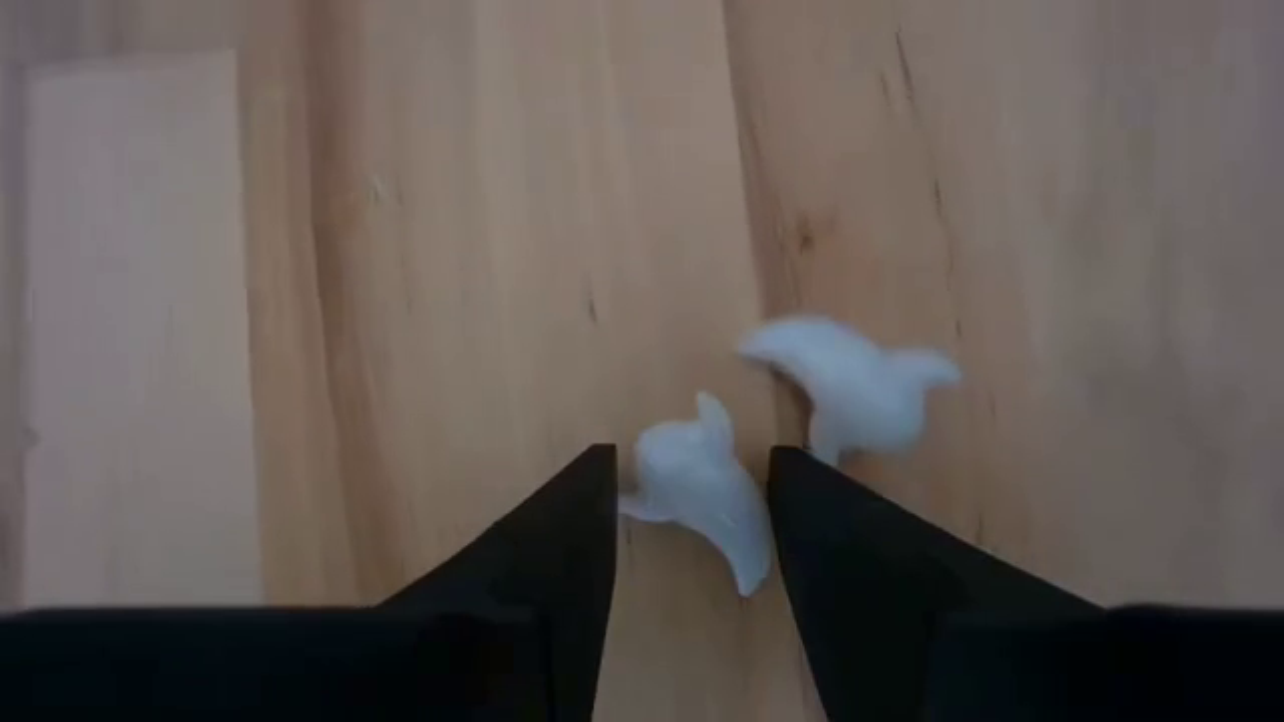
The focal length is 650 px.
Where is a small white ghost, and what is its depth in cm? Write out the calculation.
Location: (697, 490)
Edges: (640, 436), (769, 524)
Apparent span = √((769 − 640)² + (524 − 436)²) = 156 px
Actual span ≈ 2.6 cm
Distance from the camera = focal length × actual span ÷ apparent span = 650 × 2.6 ÷ 156 = 10.8 cm
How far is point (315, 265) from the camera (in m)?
0.12
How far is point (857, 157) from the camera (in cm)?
11.6
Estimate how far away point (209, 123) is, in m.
0.12
